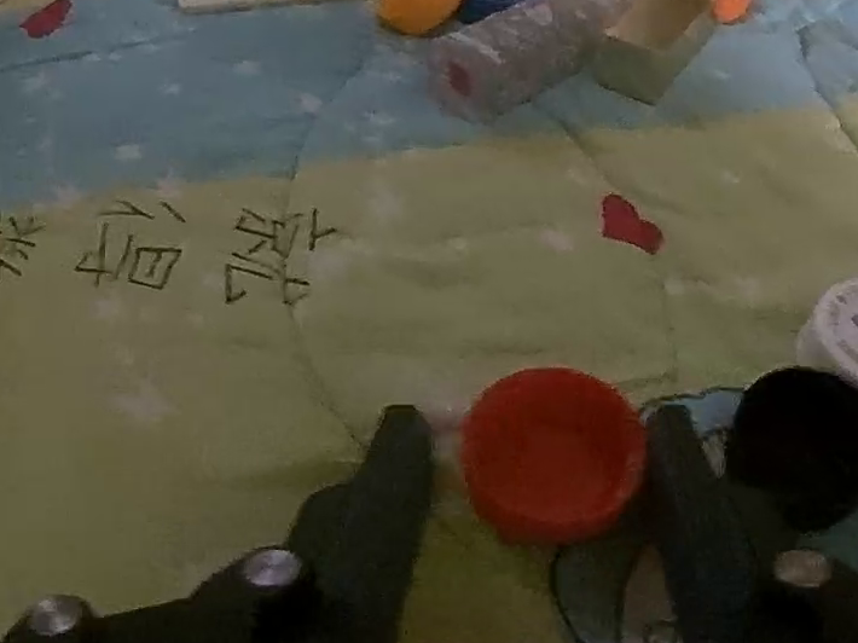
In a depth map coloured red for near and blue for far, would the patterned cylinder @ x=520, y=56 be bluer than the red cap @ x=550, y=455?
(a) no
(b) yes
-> (b)
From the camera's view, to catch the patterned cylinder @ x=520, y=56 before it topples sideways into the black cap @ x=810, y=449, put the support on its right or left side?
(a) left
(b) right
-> (b)
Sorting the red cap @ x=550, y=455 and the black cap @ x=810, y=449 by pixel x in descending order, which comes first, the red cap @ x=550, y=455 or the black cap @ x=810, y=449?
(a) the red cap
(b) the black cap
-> (b)
